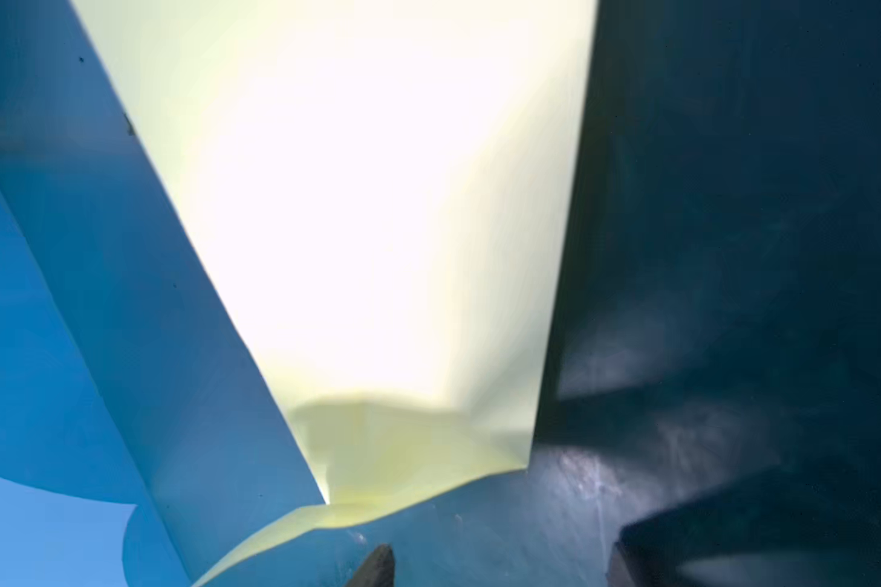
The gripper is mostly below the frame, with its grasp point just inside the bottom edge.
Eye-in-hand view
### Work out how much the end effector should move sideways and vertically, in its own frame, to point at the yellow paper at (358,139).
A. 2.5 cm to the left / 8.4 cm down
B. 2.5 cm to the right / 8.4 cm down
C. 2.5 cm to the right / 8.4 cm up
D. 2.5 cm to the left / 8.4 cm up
D

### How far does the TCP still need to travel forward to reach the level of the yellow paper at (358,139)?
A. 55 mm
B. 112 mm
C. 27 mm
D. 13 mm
C

